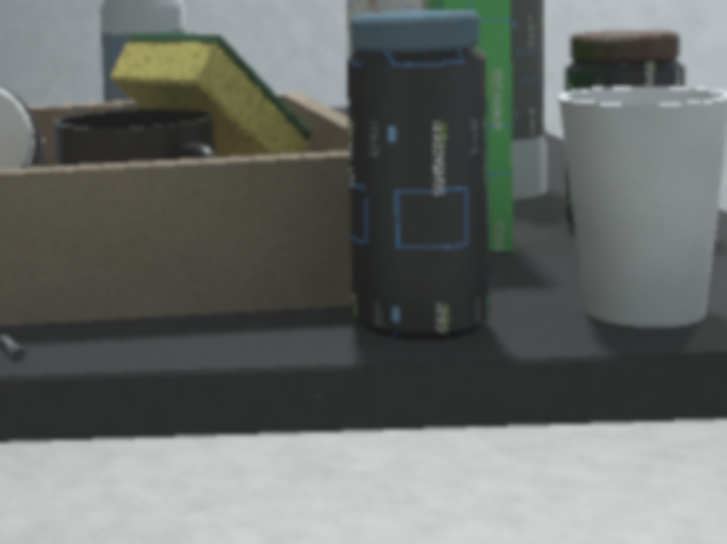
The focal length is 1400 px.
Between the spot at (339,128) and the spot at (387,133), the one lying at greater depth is the spot at (339,128).
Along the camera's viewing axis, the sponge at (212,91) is 77.0 cm out.
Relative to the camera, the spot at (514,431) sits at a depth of 241.7 cm.
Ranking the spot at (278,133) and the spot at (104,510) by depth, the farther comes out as the spot at (104,510).
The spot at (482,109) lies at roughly 63.6 cm from the camera.
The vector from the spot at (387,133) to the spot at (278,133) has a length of 20.9 cm.
